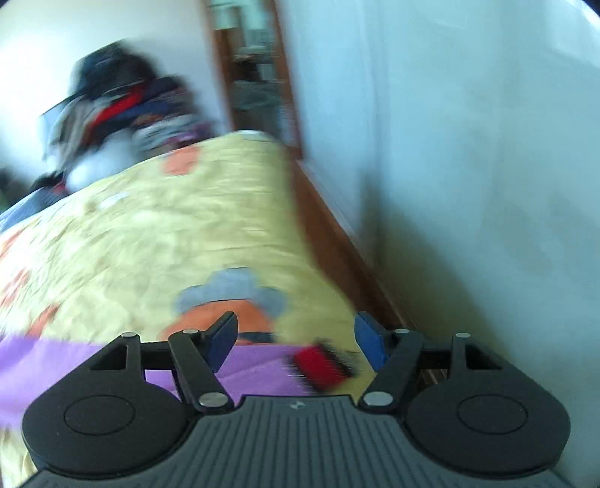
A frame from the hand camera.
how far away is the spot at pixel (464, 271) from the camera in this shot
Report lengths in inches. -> 14.0 in, roughly.
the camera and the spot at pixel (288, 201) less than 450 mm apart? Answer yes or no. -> yes
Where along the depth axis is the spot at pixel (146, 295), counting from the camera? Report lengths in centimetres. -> Maybe 23.8 cm.
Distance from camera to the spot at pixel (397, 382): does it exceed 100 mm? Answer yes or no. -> no
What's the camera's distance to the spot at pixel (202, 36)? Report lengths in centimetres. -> Estimated at 162.1 cm.
